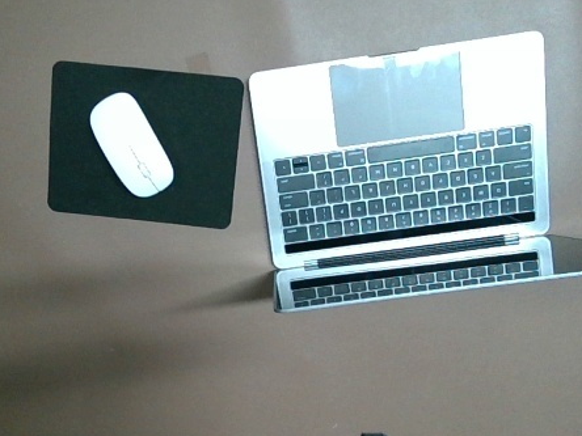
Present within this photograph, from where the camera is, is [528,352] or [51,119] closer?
[51,119]

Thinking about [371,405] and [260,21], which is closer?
[260,21]

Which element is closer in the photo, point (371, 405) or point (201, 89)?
point (201, 89)

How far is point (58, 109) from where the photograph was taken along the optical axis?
1.756ft

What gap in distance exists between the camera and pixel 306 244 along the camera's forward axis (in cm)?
56.3

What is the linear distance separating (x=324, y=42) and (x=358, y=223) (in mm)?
192

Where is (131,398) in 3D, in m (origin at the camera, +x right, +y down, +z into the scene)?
(-0.189, 0.215, 0.576)

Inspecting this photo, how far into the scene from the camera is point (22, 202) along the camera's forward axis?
54.4 centimetres

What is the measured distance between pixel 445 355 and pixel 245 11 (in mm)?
437

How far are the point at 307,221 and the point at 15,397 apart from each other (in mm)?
407

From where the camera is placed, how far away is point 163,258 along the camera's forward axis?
0.559 metres

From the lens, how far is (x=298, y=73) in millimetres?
542

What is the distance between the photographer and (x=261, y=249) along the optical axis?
56.4 cm

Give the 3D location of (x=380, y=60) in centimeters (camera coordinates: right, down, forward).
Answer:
(9.1, -16.1, 54.6)

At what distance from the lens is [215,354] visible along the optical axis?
22.64 inches

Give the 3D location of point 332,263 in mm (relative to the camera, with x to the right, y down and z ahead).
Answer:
(45, 51, 566)

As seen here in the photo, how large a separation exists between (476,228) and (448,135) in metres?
0.105

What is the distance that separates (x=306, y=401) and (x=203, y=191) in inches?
10.69

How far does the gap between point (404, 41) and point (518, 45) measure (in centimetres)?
11.5

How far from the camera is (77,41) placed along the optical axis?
530mm

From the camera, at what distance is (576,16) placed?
0.556 meters
